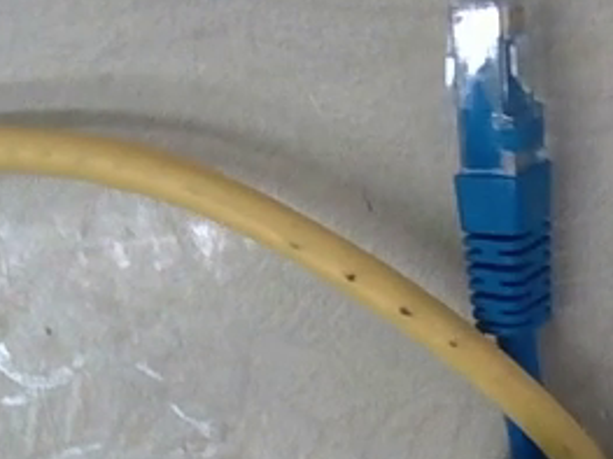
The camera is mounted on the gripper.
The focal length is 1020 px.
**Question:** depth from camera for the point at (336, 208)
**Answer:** 5.8in

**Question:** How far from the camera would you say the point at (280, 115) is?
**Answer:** 5.8in

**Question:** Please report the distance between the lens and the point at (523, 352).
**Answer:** 5.5in

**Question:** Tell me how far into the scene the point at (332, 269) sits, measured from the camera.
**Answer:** 5.5in

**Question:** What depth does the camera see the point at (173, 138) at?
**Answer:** 6.0in

